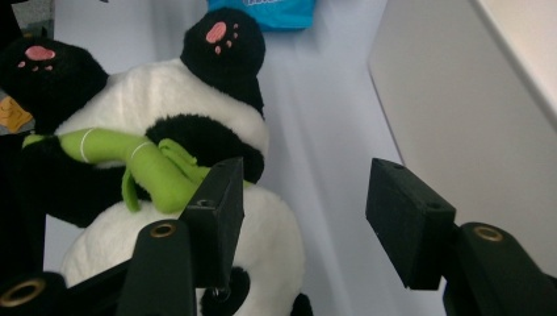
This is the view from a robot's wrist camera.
Judging by eye, the point at x=373, y=156 is 26.8 centimetres from the camera.
The 3D distance between the point at x=376, y=152 and the point at x=241, y=269 comes to 18.1 centimetres.
The z-distance from the camera to the point at x=208, y=159 is 15.6 centimetres.
Of the two, the point at x=241, y=269 and the point at x=350, y=109, the one nearest the camera is the point at x=241, y=269.
The point at x=376, y=152 has a depth from the camera of 27.0 centimetres.
From where the picture was taken, the point at x=482, y=213 is about 17.4 centimetres away.
The point at x=482, y=213 lies at a distance from the point at x=373, y=156 of about 10.7 centimetres.
Measured in 3D, the distance from the point at x=350, y=109 to the point at x=95, y=169 is 22.5 centimetres.
